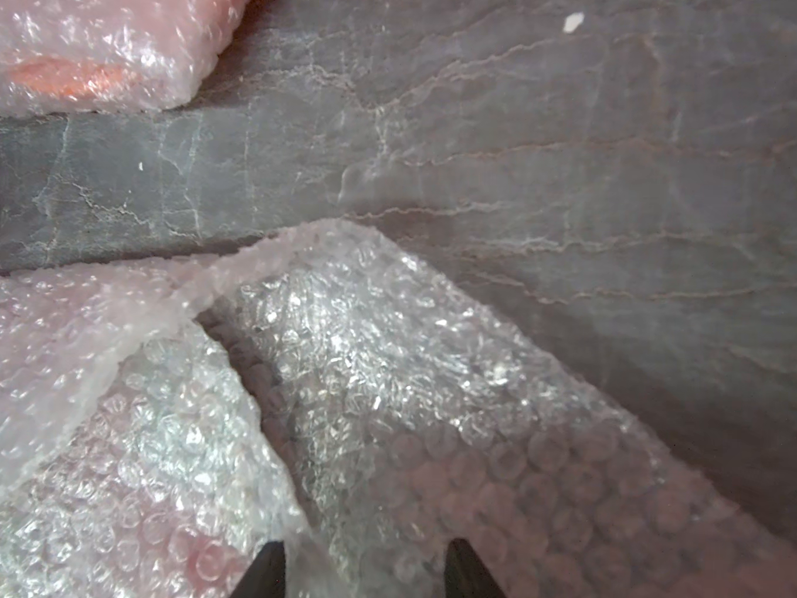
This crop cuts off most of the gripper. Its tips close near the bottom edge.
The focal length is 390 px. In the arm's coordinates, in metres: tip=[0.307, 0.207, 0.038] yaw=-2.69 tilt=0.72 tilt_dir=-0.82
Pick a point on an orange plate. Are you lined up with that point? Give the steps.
Orange plate: pixel (71, 76)
Spot straight below the gripper: (382, 541)
Error right in the image ≈ -0.112 m
Error up in the image ≈ 0.153 m
Image right, in the arm's axes = (cos(yaw), sin(yaw)) = (cos(-2.69), sin(-2.69)) = (-0.900, -0.436)
Image up, in the arm's axes = (-sin(yaw), cos(yaw)) = (0.436, -0.900)
Move = error right · image right + error up · image up = -0.112 · (-0.900, -0.436) + 0.153 · (0.436, -0.900) = (0.168, -0.089) m
Target = tip + move = (0.307, 0.207) + (0.168, -0.089) = (0.475, 0.118) m
Length of the move = √(0.168² + (-0.089)²) = 0.190 m
Lined up (within 0.02 m)? 0.190 ≥ 0.02, so no
